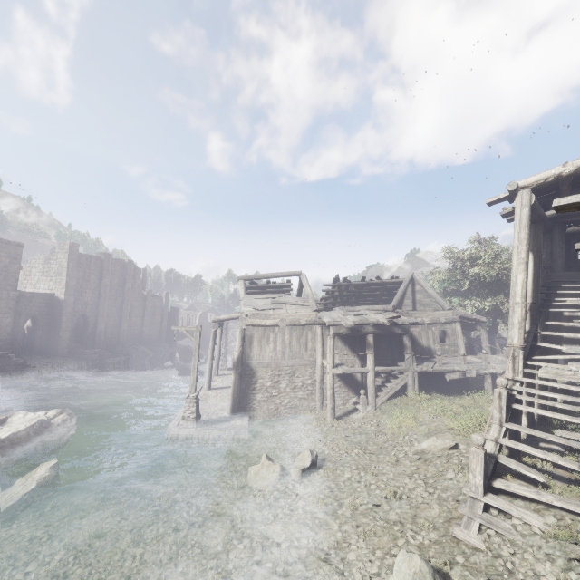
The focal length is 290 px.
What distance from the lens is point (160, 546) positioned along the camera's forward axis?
24.6 feet

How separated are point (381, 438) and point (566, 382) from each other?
40.9ft

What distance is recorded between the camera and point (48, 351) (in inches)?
1243

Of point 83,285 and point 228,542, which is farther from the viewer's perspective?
point 83,285

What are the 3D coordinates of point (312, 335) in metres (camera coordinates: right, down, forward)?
(1.39, 2.87, 18.17)

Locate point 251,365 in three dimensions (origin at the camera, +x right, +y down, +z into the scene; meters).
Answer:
(-2.32, 4.55, 17.45)

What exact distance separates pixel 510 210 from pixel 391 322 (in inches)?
298

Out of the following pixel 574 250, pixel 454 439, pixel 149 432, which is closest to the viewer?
pixel 454 439

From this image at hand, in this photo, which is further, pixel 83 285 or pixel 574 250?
pixel 83 285

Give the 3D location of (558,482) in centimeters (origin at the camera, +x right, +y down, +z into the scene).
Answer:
(689, 494, 744)

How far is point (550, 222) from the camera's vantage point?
11.7 m

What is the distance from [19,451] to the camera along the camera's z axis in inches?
439

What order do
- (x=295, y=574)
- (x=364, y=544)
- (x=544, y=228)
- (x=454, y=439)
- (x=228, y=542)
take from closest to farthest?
1. (x=295, y=574)
2. (x=364, y=544)
3. (x=228, y=542)
4. (x=454, y=439)
5. (x=544, y=228)

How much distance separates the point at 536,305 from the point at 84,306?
41.8m

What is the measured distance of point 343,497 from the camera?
8.61m

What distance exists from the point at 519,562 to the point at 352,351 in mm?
12930

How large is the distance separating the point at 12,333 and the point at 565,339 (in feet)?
136

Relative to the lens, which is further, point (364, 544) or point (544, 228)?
point (544, 228)

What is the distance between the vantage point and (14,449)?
428 inches

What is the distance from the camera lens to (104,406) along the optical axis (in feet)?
66.4

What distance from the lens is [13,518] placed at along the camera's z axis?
28.7 feet

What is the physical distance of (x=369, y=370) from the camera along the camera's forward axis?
16.1m

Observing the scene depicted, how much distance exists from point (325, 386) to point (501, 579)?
501 inches
